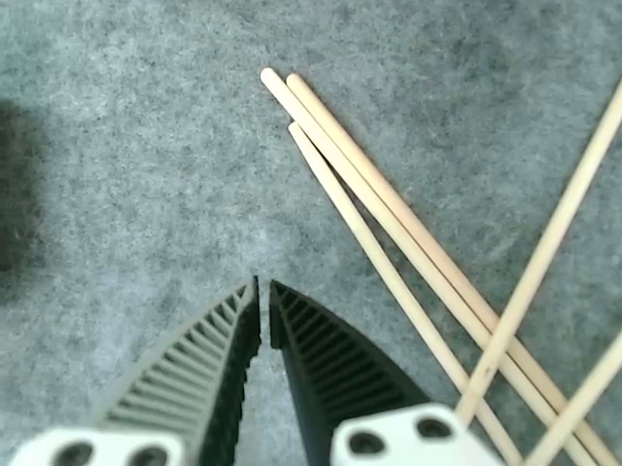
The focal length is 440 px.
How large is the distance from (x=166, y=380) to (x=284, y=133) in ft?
0.317

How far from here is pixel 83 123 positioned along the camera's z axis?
161mm

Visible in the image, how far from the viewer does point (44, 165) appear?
162mm

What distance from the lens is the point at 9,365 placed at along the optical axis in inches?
6.43

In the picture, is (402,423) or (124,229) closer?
(402,423)

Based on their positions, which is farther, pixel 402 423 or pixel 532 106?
pixel 532 106

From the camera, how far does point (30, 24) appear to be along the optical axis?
0.534 feet

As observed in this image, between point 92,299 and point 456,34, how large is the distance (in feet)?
0.521

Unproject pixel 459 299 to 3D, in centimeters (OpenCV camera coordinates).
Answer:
(5.1, 2.2, 15.0)

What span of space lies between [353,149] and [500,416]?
10.4cm

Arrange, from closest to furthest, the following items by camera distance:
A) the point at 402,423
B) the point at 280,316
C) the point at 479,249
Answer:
1. the point at 402,423
2. the point at 280,316
3. the point at 479,249

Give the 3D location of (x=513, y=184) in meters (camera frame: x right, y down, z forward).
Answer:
(0.068, -0.017, 0.149)

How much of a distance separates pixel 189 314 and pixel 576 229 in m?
0.136

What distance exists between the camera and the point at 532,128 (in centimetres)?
14.7

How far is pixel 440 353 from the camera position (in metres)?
0.150

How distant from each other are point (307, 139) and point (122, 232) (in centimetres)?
7.5

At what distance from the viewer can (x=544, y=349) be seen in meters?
0.149

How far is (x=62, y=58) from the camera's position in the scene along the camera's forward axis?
162 mm

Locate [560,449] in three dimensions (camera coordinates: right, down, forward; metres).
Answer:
(0.084, 0.072, 0.148)

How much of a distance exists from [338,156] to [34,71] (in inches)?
4.61

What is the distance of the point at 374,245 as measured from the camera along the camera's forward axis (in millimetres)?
152

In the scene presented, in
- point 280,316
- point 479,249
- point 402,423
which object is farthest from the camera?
point 479,249
